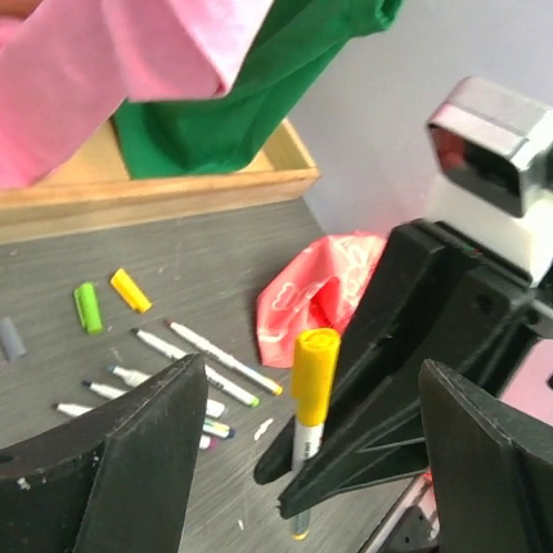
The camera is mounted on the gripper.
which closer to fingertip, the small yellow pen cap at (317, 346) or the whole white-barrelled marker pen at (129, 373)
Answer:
the small yellow pen cap
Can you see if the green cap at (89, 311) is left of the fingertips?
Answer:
yes
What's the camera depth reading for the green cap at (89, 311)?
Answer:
around 39.8 cm
